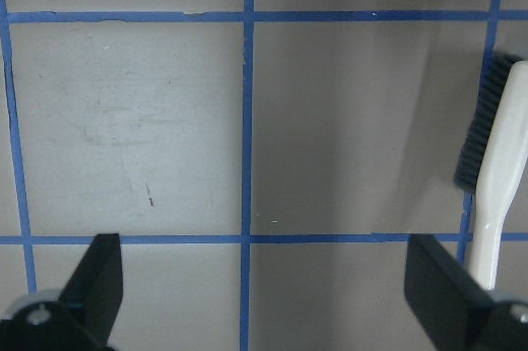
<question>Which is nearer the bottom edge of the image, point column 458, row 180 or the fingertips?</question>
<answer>the fingertips</answer>
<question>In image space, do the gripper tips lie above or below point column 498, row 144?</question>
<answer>below</answer>
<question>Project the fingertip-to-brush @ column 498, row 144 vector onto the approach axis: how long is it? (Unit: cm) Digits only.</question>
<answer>28.2</answer>
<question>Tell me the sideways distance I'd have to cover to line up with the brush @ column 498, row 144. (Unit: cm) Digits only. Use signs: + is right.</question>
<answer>+22.9</answer>
